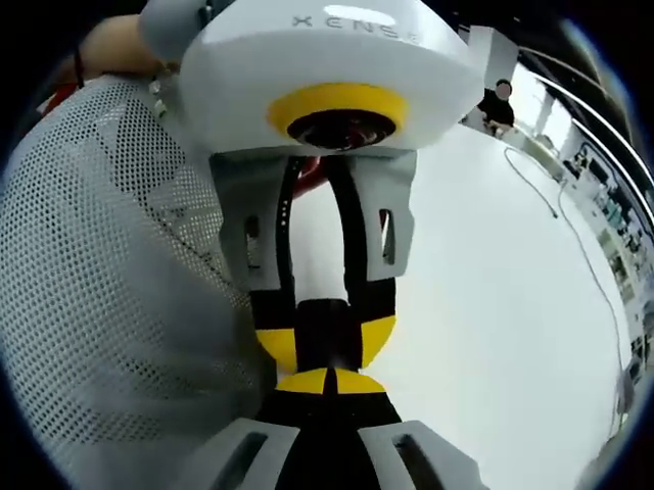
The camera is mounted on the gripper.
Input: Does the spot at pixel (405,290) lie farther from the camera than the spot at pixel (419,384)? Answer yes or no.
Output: Yes.
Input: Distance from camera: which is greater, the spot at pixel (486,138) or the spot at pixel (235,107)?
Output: The spot at pixel (486,138).
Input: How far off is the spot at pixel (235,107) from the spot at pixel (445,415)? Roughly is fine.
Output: 21 cm.
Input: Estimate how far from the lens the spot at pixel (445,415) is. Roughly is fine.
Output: 12 cm.
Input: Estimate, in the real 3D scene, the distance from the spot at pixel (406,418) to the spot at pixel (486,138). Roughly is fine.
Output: 91 cm.
